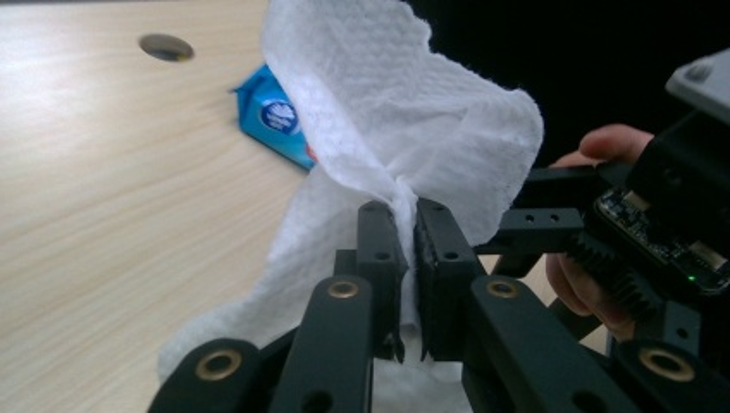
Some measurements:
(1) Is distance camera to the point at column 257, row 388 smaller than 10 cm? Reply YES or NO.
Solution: YES
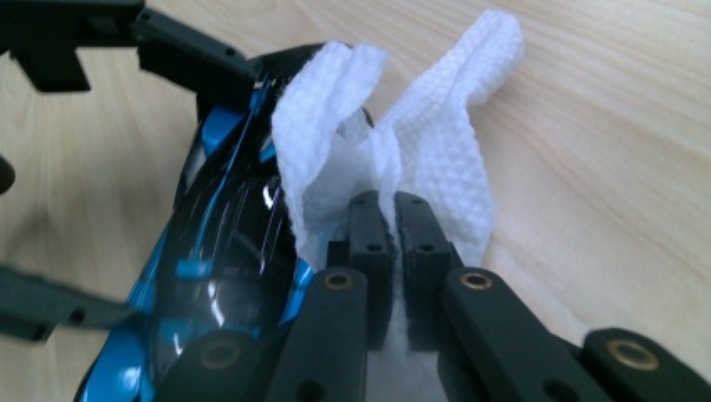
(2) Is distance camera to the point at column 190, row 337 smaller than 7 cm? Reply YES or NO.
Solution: NO
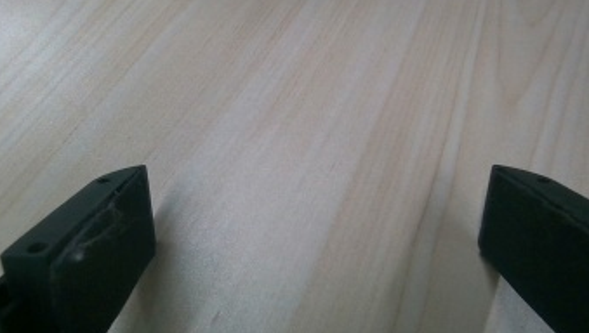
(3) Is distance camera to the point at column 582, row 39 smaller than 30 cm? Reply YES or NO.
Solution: YES
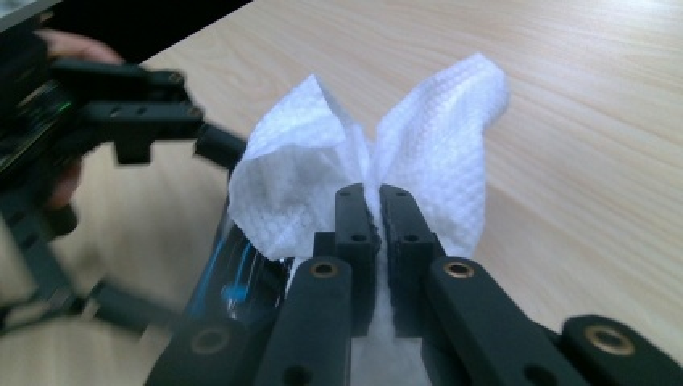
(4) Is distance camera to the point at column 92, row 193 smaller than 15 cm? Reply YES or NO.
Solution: NO
